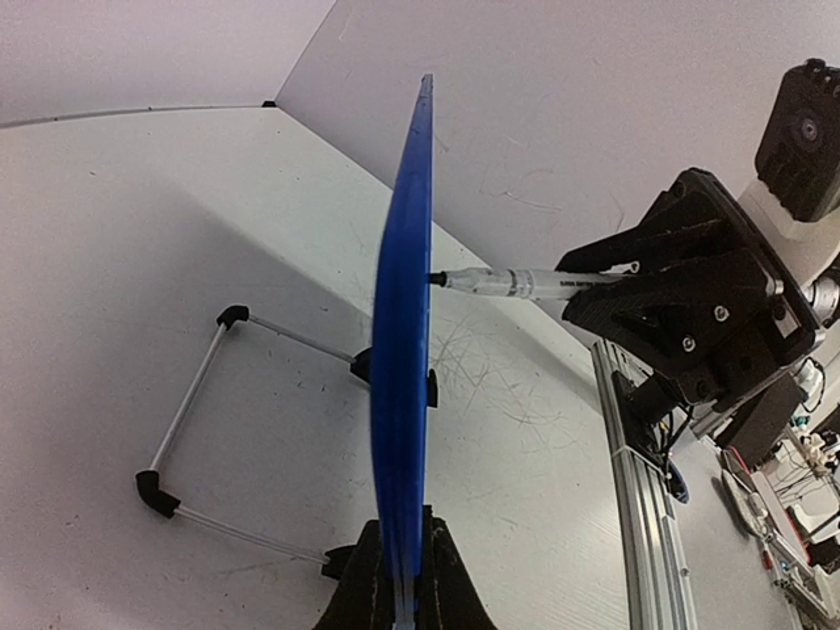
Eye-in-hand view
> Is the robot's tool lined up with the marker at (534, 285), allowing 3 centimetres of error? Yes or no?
no
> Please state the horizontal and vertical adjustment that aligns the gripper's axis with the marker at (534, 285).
1.6 inches right and 1.3 inches up
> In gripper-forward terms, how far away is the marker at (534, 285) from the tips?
roughly 2.6 inches
